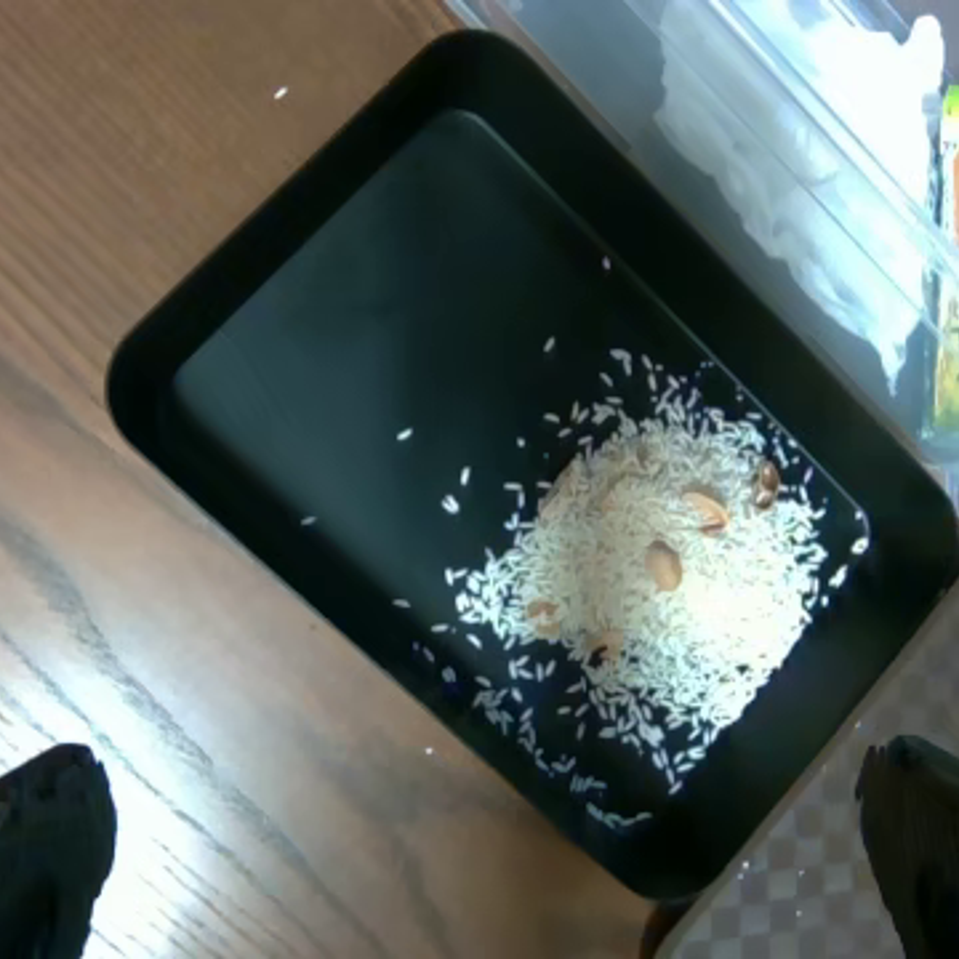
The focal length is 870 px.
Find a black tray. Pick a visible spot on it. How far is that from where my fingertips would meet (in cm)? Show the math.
Where the fingertips would meet: at (472, 789), depth ≈ 9.5 cm
Black tray: at (464, 238), depth ≈ 33.1 cm
Ahead = object depth - fingertip depth = 33.1 - 9.5 = 23.6 cm
Right of the fingertips ≈ -0.5 cm
Down from the fingertips ≈ -12.7 cm
Distance = √(ahead² + right² + down²) = √(23.6² + (-0.5)² + (-12.7)²) = 26.8 cm
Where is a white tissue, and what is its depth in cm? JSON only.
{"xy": [821, 217], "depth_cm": 30.6}
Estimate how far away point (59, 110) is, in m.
0.303
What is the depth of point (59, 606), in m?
0.299
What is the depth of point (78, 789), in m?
0.090
